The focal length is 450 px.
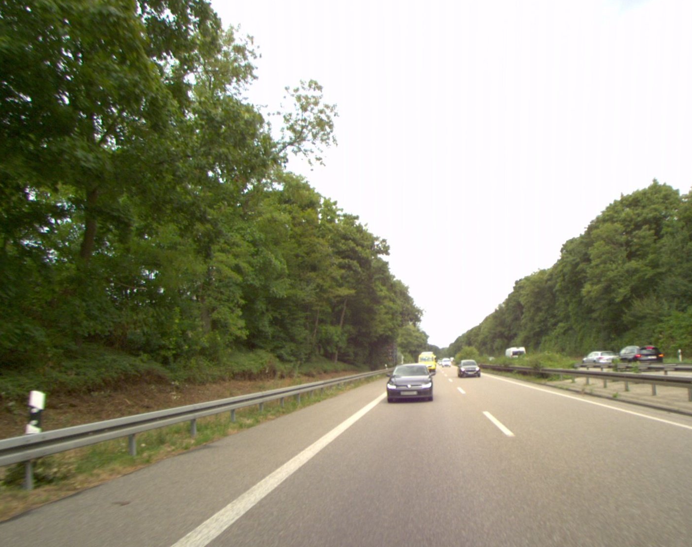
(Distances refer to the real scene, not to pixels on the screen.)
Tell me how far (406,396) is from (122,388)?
8910 millimetres

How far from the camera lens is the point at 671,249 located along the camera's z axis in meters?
44.0

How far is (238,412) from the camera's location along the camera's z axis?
1174cm

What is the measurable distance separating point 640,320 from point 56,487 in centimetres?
5296

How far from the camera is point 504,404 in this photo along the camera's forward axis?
1398cm

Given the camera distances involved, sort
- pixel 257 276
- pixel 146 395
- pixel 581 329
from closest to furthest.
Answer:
1. pixel 146 395
2. pixel 257 276
3. pixel 581 329

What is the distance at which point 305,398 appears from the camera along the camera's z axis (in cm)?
1833

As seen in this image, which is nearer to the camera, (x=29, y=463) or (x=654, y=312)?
(x=29, y=463)

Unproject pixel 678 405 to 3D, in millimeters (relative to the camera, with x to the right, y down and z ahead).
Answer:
(9138, 3474, 10518)

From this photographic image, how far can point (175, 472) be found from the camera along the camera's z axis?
7.27m

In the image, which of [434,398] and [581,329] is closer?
[434,398]

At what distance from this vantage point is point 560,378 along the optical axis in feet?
75.2

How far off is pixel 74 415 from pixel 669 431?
44.8 feet

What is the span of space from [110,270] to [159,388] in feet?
13.4

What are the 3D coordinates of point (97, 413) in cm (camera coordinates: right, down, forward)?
(-624, 368, 1227)

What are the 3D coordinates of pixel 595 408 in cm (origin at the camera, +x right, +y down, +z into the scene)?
(737, 387, 1172)

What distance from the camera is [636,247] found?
4933 cm

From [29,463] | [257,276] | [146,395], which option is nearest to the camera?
[29,463]

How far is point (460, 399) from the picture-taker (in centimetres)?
1670

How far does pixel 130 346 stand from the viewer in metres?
18.1

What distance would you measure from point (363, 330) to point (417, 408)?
35340 millimetres

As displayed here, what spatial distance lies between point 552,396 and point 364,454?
36.3ft

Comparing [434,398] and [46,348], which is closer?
[46,348]
